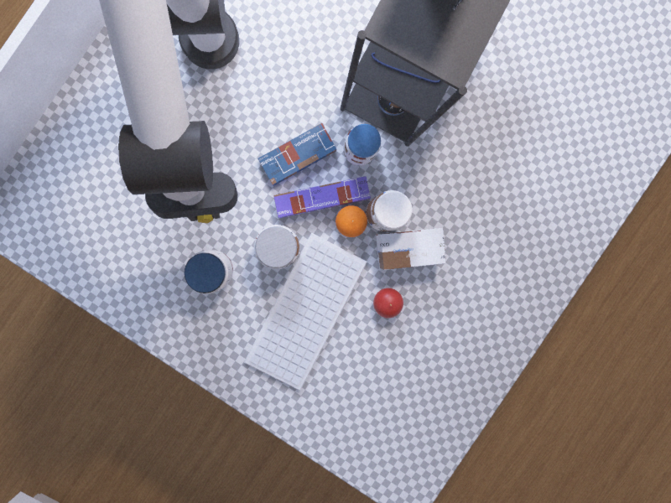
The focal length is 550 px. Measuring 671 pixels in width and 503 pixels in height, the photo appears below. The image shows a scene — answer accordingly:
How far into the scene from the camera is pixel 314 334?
3.741ft

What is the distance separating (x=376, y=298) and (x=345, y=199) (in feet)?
0.685

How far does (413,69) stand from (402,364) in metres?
0.592

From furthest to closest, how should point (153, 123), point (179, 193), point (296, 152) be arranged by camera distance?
1. point (296, 152)
2. point (179, 193)
3. point (153, 123)

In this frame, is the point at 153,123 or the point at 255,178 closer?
the point at 153,123

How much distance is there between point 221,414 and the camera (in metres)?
1.813

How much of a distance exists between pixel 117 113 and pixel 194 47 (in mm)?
208

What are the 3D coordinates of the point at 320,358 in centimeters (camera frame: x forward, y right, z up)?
(115.6, -3.1, -22.3)

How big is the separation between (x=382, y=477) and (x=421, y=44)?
86.9cm

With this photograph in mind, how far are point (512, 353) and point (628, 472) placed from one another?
3.563 feet

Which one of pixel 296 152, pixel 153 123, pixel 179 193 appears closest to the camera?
pixel 153 123

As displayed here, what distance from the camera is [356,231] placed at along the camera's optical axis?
1.102 metres

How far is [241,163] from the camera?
1.139 metres

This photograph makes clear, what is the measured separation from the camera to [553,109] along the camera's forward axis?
1167 millimetres

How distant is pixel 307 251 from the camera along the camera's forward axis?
1132mm

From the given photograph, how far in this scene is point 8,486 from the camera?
1786mm

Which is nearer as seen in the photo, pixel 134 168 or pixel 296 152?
pixel 134 168

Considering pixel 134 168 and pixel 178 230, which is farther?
pixel 178 230

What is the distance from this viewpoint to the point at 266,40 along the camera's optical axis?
113.5 cm

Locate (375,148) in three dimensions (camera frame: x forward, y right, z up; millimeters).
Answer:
(1043, 75, 194)

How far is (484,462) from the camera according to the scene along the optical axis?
1.859 m

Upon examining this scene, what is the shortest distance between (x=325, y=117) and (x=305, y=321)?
42.3 cm

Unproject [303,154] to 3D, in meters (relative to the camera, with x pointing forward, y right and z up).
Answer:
(1.119, -0.065, 0.196)
